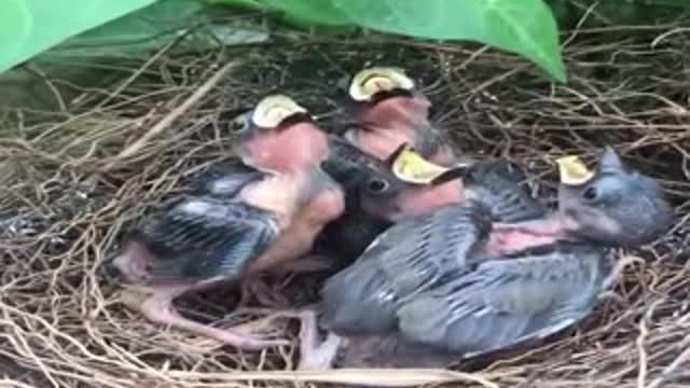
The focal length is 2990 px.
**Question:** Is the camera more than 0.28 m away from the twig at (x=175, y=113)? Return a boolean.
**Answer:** true

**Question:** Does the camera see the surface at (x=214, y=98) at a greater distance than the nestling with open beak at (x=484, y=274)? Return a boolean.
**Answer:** true

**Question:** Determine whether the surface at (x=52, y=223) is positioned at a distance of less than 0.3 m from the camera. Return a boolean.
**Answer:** false

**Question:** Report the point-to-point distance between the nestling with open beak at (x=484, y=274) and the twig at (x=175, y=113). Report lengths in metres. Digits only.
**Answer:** 0.121

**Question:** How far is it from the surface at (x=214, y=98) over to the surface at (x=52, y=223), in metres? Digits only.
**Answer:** 0.058

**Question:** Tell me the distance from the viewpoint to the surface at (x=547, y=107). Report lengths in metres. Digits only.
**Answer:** 0.657

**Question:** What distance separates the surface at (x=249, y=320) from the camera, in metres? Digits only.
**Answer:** 0.593

